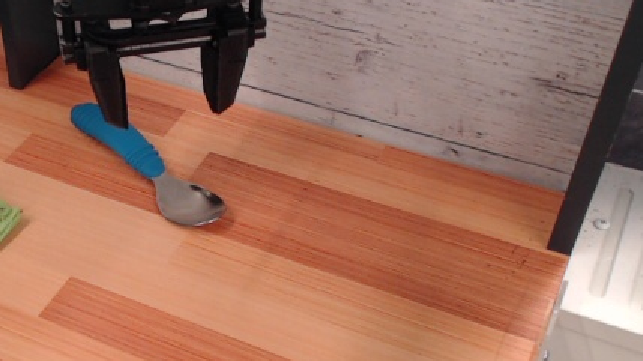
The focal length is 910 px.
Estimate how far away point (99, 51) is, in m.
0.429
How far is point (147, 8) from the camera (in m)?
0.420
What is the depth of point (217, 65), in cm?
45.3
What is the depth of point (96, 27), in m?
0.432
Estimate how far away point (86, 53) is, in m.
0.434
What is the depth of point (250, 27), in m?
0.448
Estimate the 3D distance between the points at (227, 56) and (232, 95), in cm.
2.6
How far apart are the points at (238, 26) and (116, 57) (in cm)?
6.1
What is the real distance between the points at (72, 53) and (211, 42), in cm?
6.8
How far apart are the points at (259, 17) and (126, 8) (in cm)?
6.9
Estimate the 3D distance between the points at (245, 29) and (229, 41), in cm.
1.0
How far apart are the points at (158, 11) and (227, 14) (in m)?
0.037
